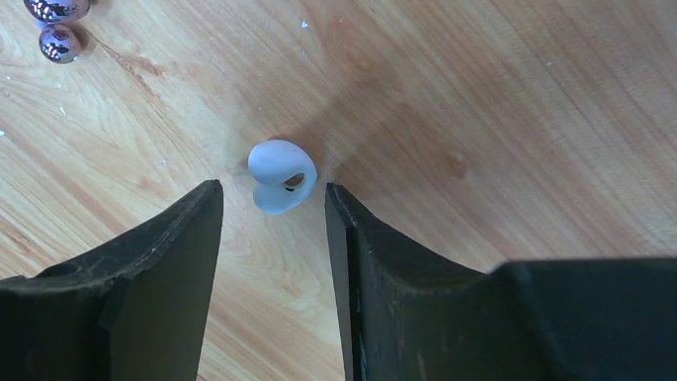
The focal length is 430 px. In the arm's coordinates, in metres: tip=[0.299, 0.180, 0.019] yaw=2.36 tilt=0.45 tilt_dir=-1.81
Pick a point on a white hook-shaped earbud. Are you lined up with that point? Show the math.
White hook-shaped earbud: pixel (280, 162)
Going straight down, the gripper lands at: (276, 189)
Gap right in the image ≈ 0.001 m
Gap up in the image ≈ 0.011 m
Image right, in the arm's axes = (cos(yaw), sin(yaw)) = (cos(2.36), sin(2.36)) = (-0.710, 0.704)
Image up, in the arm's axes = (-sin(yaw), cos(yaw)) = (-0.704, -0.710)
Move = gap right × image right + gap up × image up = 0.001 × (-0.710, 0.704) + 0.011 × (-0.704, -0.710) = (-0.008, -0.007) m
New position = tip + move = (0.299, 0.180) + (-0.008, -0.007) = (0.291, 0.173) m
Distance to move = √((-0.008)² + (-0.007)²) = 0.011 m
Lined up (within 0.02 m)? 0.011 < 0.02, so yes
